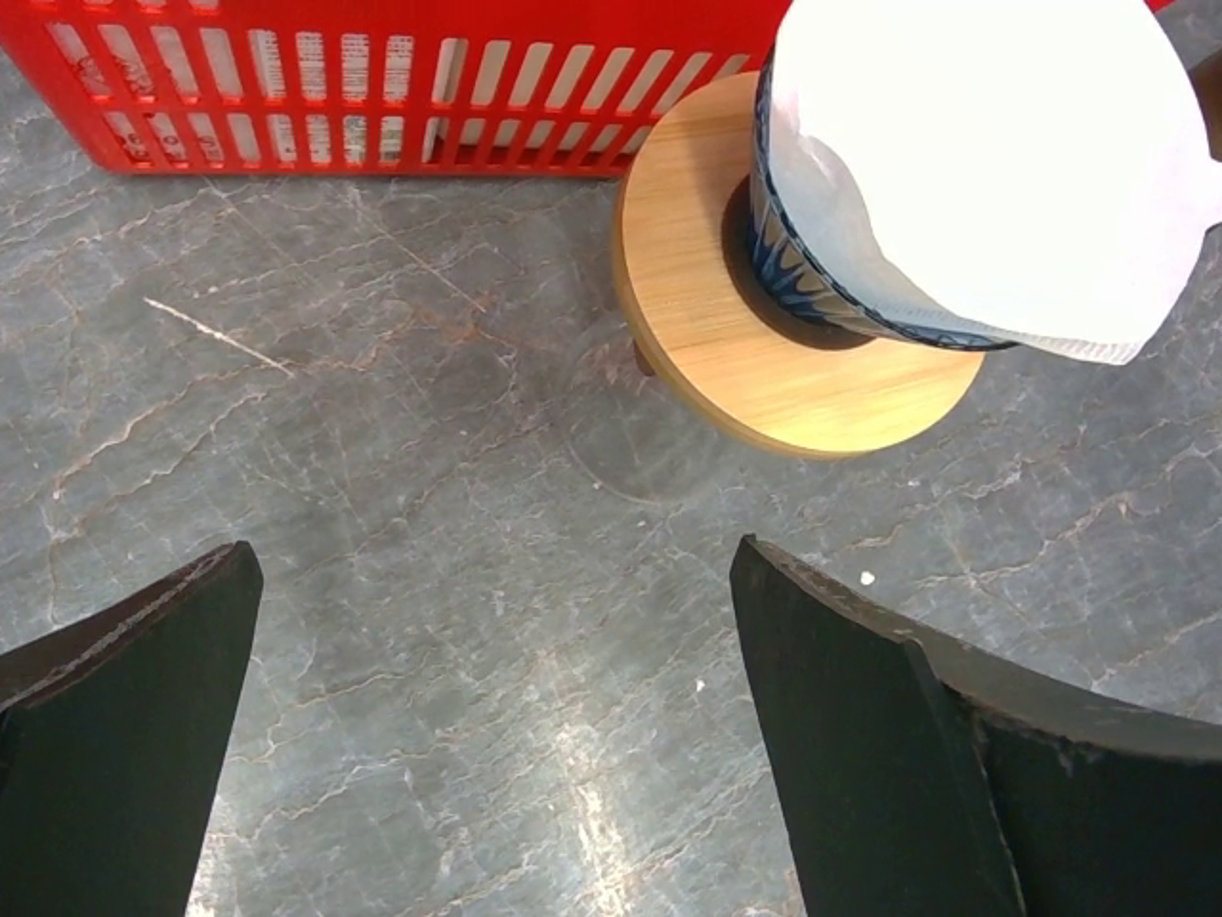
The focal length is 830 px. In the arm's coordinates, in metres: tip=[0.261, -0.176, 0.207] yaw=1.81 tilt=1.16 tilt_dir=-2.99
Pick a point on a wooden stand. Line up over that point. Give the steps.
Wooden stand: pixel (821, 392)
Going straight down, the gripper lands at: (403, 631)
Error right in the image ≈ 0.103 m
Error up in the image ≈ 0.058 m
Image right, in the arm's axes = (cos(yaw), sin(yaw)) = (cos(1.81), sin(1.81)) = (-0.237, 0.972)
Image up, in the arm's axes = (-sin(yaw), cos(yaw)) = (-0.972, -0.237)
Move = error right × image right + error up × image up = 0.103 × (-0.237, 0.972) + 0.058 × (-0.972, -0.237) = (-0.081, 0.086) m
Goal = tip + move = (0.261, -0.176) + (-0.081, 0.086) = (0.180, -0.090) m
Distance to move = √((-0.081)² + 0.086²) = 0.118 m
Lined up before moving (within 0.02 m)? 0.118 ≥ 0.02, so no
